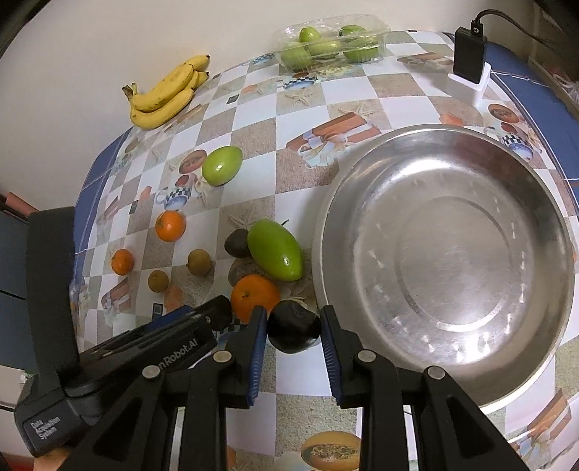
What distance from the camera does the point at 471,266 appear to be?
146 millimetres

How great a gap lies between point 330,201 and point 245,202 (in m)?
0.104

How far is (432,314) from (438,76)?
12.60 inches

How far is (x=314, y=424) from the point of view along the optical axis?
0.139 m

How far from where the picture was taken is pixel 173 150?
34.3 centimetres

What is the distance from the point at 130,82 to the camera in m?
0.391

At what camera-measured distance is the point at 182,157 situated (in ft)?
1.063

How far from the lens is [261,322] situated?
103 mm

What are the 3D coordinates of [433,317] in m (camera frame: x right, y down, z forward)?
(0.109, 0.060, 0.145)

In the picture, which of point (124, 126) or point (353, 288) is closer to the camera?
point (353, 288)

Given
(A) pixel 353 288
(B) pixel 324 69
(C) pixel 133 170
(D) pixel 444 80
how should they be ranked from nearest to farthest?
1. (A) pixel 353 288
2. (D) pixel 444 80
3. (B) pixel 324 69
4. (C) pixel 133 170

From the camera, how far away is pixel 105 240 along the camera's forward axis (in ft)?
1.115

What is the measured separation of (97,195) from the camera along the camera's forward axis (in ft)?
1.426

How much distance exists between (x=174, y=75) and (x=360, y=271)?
0.501 meters

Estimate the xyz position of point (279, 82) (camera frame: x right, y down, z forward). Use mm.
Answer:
(-16, -245, 316)

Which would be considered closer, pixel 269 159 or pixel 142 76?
pixel 269 159

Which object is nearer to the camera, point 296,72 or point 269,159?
point 269,159

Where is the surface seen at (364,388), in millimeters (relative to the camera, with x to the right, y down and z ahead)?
(25, 49, 62)

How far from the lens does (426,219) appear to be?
17.3 cm

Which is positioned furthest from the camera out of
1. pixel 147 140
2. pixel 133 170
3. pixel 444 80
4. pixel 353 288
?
pixel 147 140

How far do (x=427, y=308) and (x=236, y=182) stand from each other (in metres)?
0.229

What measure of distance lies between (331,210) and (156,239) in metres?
0.235

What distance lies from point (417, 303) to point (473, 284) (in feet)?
0.173
